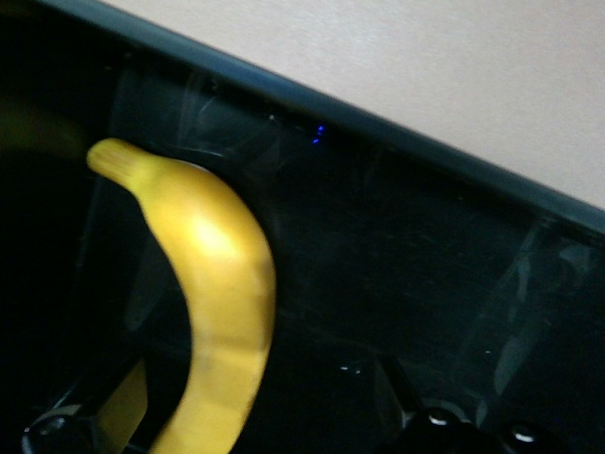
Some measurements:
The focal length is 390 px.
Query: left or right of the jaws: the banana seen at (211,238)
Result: Left
